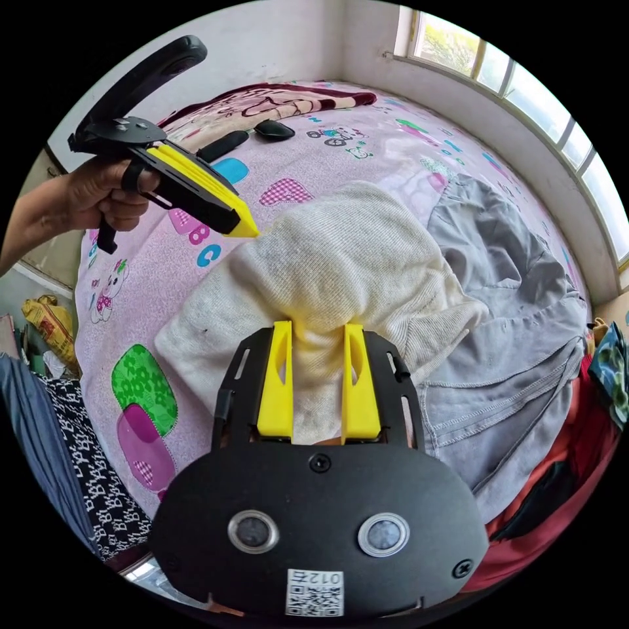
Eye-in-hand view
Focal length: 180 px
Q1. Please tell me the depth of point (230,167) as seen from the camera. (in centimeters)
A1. The camera is 34.3 cm from point (230,167).

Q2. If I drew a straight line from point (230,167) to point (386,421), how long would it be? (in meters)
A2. Around 0.570 m, point to point.

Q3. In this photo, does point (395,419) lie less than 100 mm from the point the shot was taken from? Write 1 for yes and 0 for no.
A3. 1

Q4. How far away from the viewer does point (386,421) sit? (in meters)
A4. That's 0.061 m.

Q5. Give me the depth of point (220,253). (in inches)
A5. The camera is 10.9 in from point (220,253).

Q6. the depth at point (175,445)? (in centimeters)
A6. It's roughly 19.5 cm from the lens.

